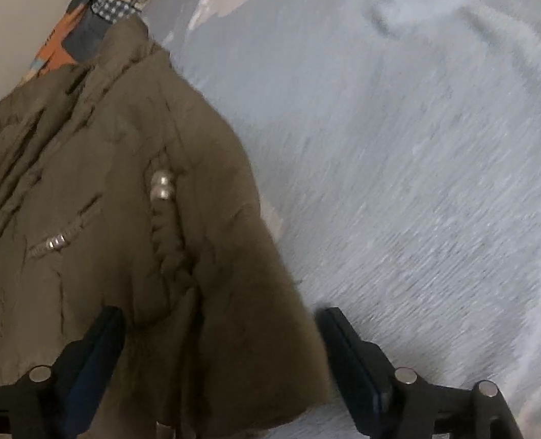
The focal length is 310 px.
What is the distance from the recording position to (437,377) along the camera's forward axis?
0.089 m

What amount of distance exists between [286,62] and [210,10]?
0.205 meters

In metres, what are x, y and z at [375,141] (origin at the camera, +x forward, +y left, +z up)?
(0.130, -0.046, 0.034)

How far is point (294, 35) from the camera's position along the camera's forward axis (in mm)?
194

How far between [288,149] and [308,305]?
75 millimetres

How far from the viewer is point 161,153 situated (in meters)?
0.144

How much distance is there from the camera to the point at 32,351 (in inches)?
5.98

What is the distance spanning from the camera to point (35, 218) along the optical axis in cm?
23.7

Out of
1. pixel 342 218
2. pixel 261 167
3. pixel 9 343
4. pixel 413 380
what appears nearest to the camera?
pixel 413 380

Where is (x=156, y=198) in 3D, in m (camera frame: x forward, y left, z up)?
(0.125, 0.047, 0.009)

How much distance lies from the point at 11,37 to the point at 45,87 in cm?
88.0

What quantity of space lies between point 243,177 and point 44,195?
0.823ft

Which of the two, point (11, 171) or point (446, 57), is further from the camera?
point (11, 171)

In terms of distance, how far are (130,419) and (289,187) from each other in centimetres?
12.8

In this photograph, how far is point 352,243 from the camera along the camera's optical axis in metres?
0.120

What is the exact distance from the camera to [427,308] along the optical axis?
0.324 ft

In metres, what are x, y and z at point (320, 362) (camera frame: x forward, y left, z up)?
(0.077, -0.014, -0.038)

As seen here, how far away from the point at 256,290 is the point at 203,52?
0.825 feet

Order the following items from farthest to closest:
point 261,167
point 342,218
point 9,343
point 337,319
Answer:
point 9,343 > point 261,167 > point 342,218 > point 337,319

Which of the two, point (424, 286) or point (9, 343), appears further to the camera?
point (9, 343)

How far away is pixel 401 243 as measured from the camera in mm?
111

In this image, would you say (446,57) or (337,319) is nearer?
(337,319)

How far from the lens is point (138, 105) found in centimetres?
17.7
